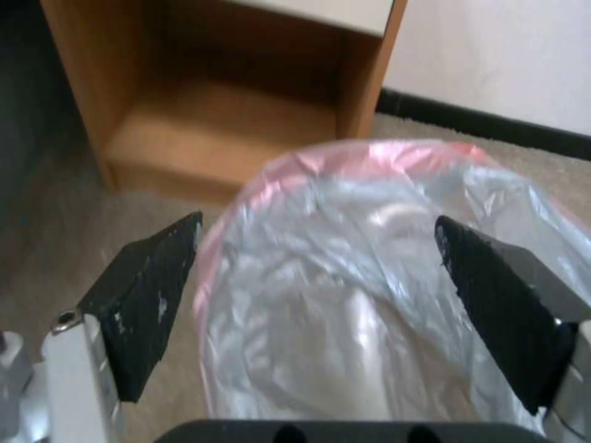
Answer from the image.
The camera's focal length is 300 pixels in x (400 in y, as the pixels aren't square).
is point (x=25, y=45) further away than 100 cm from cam no
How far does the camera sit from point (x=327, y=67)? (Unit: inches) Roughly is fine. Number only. 25
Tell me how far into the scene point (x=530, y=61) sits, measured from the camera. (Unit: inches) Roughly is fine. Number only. 24
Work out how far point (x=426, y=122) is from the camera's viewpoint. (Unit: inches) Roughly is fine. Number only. 28
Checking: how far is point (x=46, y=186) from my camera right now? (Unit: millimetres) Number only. 473
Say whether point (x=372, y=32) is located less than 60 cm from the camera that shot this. yes
